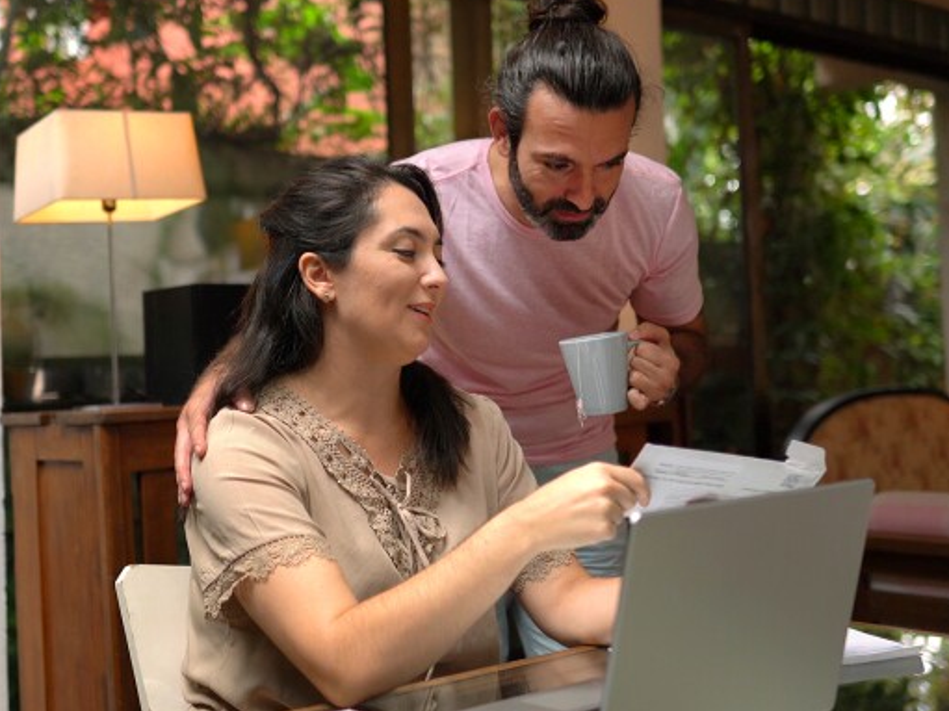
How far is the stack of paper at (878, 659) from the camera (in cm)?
152.3
